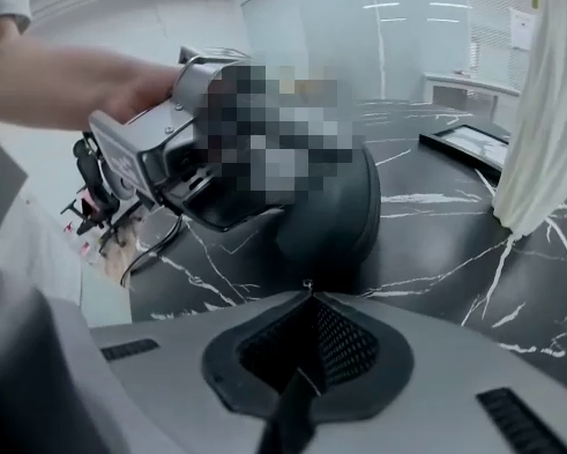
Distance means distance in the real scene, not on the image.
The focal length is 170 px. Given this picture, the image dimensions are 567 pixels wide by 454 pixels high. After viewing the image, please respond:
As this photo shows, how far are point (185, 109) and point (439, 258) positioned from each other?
0.699ft

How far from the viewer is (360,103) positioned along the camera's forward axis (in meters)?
0.450

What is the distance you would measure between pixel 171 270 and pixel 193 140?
14.8 cm

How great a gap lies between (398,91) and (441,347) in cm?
278.7

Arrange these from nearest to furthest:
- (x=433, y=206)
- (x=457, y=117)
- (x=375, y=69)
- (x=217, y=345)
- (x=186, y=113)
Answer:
1. (x=217, y=345)
2. (x=186, y=113)
3. (x=433, y=206)
4. (x=457, y=117)
5. (x=375, y=69)

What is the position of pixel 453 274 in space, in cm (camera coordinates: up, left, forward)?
(-3.9, -12.1, 9.0)

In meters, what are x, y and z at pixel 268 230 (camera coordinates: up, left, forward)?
(-0.004, 0.015, 0.180)

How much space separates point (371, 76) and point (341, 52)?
55.2cm

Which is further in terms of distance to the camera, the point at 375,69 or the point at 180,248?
the point at 375,69

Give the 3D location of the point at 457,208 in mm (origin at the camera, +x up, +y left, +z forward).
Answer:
(14, -169, 118)

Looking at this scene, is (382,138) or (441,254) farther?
(382,138)

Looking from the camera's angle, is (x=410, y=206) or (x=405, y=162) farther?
(x=405, y=162)

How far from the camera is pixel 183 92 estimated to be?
0.301 ft

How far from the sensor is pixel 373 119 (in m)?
0.322

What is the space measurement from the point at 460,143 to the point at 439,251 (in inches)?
8.49

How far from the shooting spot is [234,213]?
155 mm

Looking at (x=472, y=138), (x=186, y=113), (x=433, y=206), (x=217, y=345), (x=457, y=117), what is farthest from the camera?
(x=457, y=117)

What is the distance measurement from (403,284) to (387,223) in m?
0.059

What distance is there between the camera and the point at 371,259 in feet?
0.406

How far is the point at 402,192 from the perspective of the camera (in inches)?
6.12

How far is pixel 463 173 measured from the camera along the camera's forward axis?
13.9cm

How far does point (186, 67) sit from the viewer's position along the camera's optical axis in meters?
0.087

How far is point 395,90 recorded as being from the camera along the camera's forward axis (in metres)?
1.589
